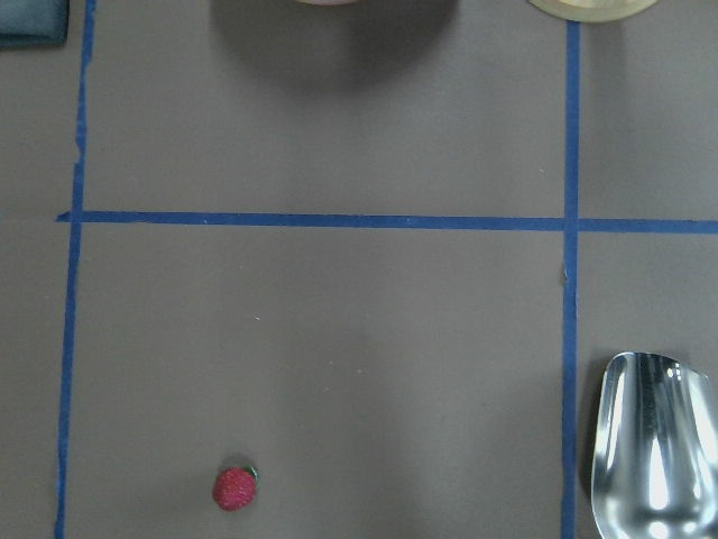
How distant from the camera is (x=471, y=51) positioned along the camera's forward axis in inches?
16.08

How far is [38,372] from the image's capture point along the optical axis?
43.0cm

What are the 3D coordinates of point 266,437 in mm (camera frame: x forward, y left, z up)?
(409, 74, -134)

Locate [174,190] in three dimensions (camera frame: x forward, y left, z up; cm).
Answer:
(42.7, 15.3, 6.4)

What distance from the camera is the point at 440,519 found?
0.39 metres

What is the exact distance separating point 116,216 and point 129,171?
0.128ft

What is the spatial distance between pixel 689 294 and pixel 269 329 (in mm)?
319

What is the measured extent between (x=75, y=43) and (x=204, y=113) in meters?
0.13

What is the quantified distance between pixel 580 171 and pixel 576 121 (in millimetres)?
39

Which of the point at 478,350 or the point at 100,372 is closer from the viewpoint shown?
the point at 478,350

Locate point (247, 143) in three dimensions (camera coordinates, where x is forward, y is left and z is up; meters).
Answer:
(0.423, 0.092, 0.101)

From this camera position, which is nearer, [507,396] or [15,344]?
[507,396]

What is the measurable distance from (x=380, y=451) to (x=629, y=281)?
22.8cm

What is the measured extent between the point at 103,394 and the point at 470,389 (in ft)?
0.97

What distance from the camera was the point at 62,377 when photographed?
1.404ft

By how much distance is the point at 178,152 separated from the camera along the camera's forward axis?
0.43 meters

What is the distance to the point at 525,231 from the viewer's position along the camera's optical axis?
1.304 feet

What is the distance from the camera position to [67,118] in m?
0.44

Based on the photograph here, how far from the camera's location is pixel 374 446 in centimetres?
40.1

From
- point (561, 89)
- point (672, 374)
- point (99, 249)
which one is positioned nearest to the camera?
point (672, 374)

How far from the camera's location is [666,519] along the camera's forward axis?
356 millimetres

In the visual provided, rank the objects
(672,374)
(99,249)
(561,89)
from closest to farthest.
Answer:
1. (672,374)
2. (561,89)
3. (99,249)

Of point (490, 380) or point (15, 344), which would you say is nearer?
point (490, 380)
